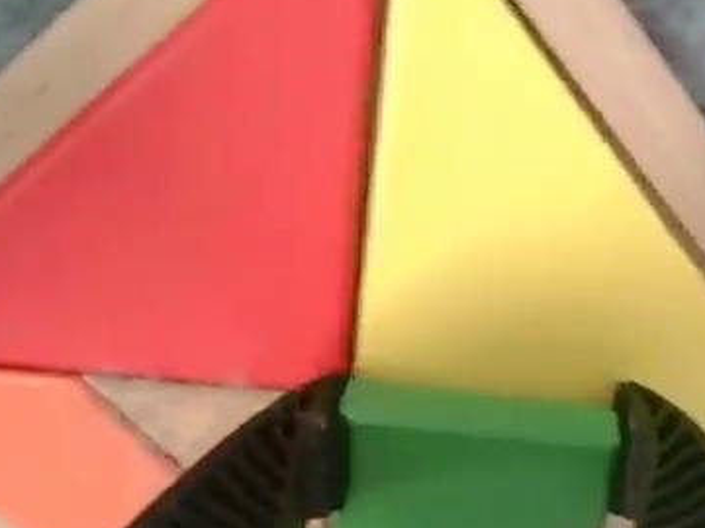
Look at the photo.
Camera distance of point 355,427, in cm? approx. 11.1 cm
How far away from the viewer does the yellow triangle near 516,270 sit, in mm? approx. 113 mm
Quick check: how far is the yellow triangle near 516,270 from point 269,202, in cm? approx. 3.3 cm
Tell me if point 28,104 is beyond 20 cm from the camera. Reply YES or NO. NO
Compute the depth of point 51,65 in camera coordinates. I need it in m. approx. 0.109 m
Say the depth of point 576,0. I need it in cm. approx. 10.2 cm
